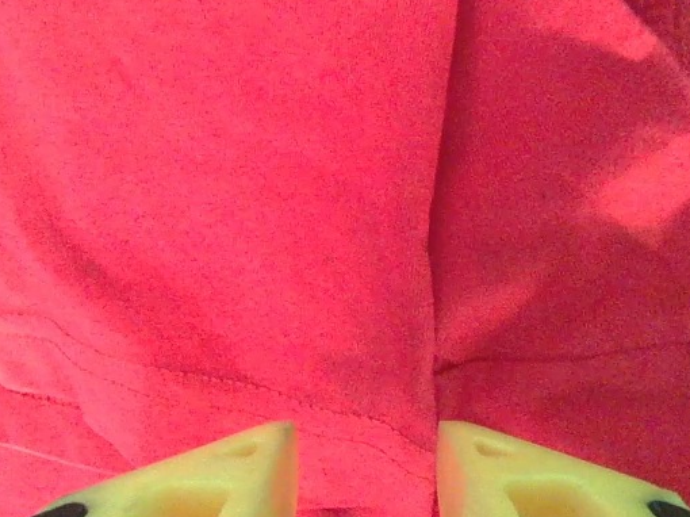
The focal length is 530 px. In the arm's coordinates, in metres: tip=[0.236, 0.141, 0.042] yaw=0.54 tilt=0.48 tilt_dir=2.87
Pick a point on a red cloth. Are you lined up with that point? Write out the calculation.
Red cloth: pixel (365, 180)
Where the gripper would land: (405, 396)
Error right in the picture ≈ -0.008 m
Error up in the picture ≈ 0.047 m
Picture right, in the arm's axes = (cos(yaw), sin(yaw)) = (cos(0.54), sin(0.54)) = (0.858, 0.514)
Picture up, in the arm's axes = (-sin(yaw), cos(yaw)) = (-0.514, 0.858)
Move = error right · picture right + error up · picture up = -0.008 · (0.858, 0.514) + 0.047 · (-0.514, 0.858) = (-0.031, 0.036) m
Goal = tip + move = (0.236, 0.141) + (-0.031, 0.036) = (0.205, 0.177) m
Distance to move = √((-0.031)² + 0.036²) = 0.048 m
Lined up (within 0.02 m)? 0.048 ≥ 0.02, so no
